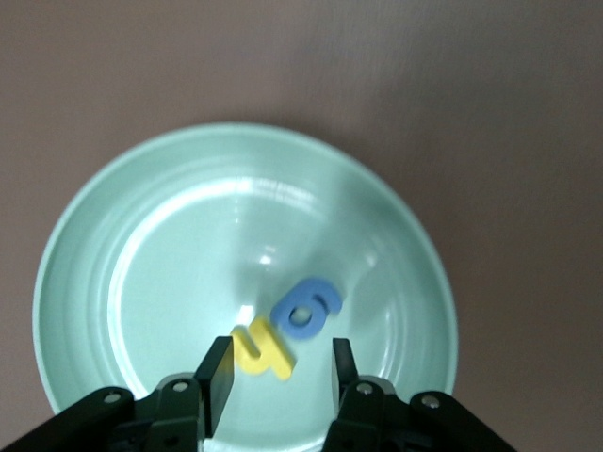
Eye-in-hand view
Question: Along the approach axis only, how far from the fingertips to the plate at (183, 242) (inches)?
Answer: 1.1 inches

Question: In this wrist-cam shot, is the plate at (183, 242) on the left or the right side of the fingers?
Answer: Left

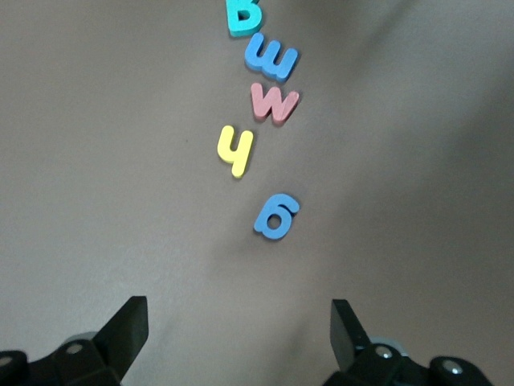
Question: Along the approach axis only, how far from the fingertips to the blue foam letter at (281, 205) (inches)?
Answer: 2.6 inches

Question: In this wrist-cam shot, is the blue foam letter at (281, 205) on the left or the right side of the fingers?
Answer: Right

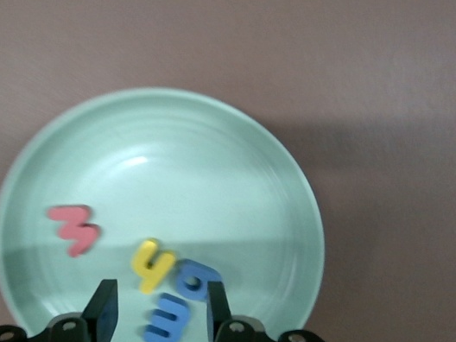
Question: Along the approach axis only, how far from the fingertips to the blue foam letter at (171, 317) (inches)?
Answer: 2.5 inches

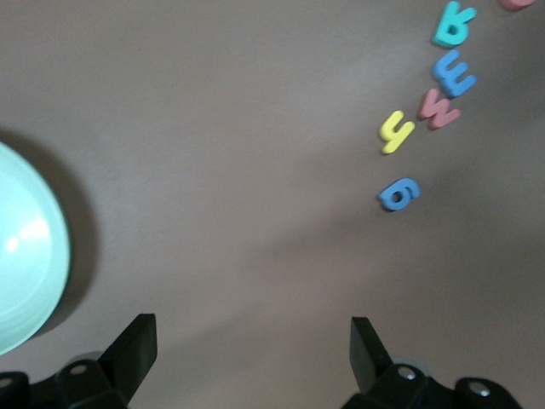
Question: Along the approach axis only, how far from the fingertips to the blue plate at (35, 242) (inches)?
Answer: 4.9 inches

